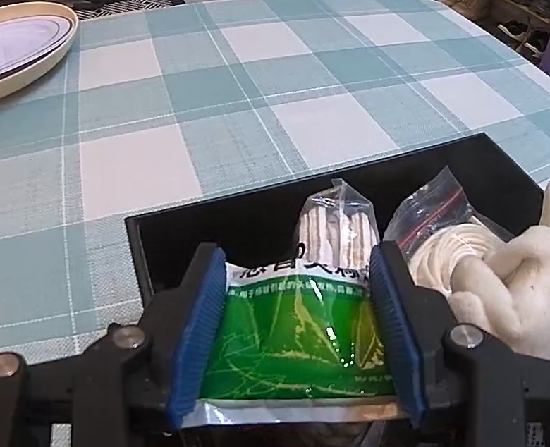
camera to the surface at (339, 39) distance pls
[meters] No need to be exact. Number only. 0.42
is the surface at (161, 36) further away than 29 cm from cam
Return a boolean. true
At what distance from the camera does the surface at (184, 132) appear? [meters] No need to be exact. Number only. 0.30
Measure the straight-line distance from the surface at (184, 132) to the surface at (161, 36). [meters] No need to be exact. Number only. 0.16
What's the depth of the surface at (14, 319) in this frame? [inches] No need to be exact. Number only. 8
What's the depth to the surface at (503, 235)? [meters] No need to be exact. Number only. 0.19
